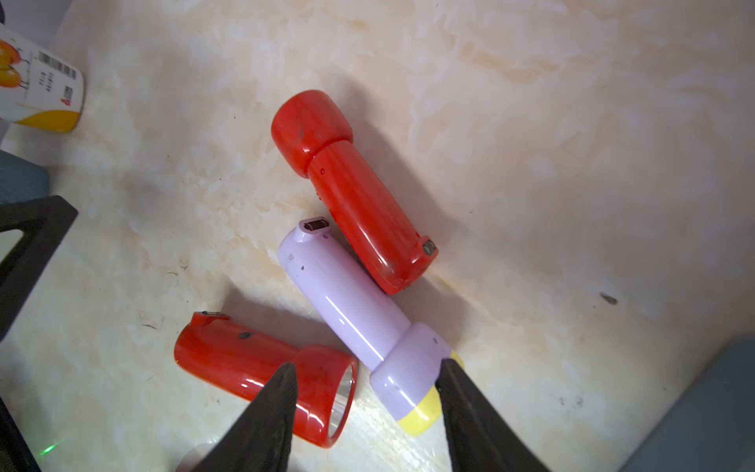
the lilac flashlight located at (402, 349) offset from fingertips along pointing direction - 3.2 centimetres
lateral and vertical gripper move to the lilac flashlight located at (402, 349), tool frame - Right 1.6 centimetres, then down 2.3 centimetres
